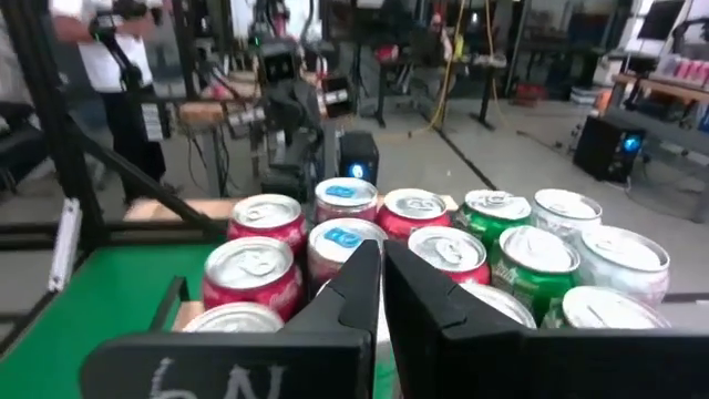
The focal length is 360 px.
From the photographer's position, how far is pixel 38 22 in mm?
507

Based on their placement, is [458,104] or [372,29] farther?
[458,104]

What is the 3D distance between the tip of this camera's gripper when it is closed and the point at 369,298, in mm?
41

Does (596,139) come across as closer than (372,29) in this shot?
Yes

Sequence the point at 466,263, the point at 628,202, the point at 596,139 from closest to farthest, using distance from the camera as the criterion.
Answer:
the point at 466,263 → the point at 628,202 → the point at 596,139

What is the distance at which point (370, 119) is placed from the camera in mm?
4412

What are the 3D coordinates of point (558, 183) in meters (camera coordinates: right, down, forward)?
(1.717, -0.100, 2.970)

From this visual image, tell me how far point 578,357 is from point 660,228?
10.200 ft

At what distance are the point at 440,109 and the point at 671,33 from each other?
2.071m

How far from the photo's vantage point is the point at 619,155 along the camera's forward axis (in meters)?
2.901

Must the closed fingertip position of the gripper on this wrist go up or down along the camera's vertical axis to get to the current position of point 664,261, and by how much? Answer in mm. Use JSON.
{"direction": "down", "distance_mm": 27}

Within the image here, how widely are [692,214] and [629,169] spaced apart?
57.9 cm

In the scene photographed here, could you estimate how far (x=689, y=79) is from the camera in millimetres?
2613

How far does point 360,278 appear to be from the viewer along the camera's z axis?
78 millimetres

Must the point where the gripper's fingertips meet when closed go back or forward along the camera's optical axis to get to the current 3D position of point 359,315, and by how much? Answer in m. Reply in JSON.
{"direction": "back", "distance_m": 0.047}

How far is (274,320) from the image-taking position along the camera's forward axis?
0.197 m

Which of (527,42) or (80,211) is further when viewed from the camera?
(527,42)

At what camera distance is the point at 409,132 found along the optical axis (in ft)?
13.621

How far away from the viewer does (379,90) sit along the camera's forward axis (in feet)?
13.534

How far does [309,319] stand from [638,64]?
406.1 cm

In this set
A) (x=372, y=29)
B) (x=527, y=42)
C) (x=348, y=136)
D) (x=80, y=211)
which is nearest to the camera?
(x=80, y=211)

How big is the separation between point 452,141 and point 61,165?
368.2 cm

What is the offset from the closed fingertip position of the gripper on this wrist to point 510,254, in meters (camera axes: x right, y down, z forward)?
(0.099, 0.022, 0.139)

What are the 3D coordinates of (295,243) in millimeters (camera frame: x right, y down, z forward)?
(-45, 37, 282)

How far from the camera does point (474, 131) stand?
4212 millimetres

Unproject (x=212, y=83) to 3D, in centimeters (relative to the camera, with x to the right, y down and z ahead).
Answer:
(-75.0, -59.8, 191.8)

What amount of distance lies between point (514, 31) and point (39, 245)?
188.55 inches
